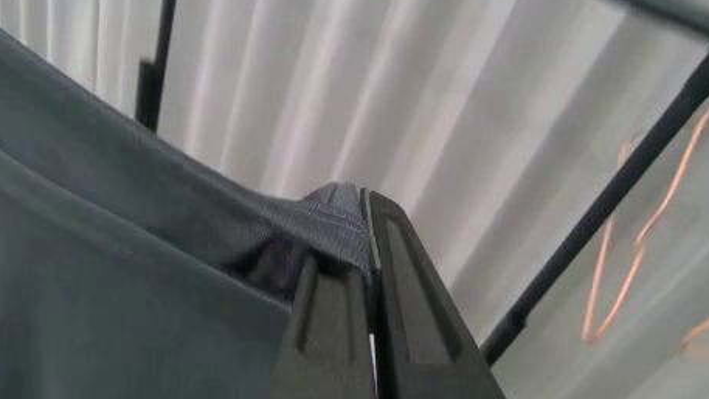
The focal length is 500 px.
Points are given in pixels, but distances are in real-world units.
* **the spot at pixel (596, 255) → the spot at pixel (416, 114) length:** 53.8 centimetres
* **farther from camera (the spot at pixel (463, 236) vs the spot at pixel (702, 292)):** the spot at pixel (463, 236)
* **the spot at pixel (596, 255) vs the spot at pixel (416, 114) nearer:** the spot at pixel (596, 255)
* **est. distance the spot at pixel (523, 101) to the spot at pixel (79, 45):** 172.4 centimetres
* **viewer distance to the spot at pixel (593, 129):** 109.9 centimetres
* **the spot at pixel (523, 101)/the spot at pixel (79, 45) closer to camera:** the spot at pixel (523, 101)
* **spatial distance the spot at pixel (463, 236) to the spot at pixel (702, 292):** 50.7 centimetres
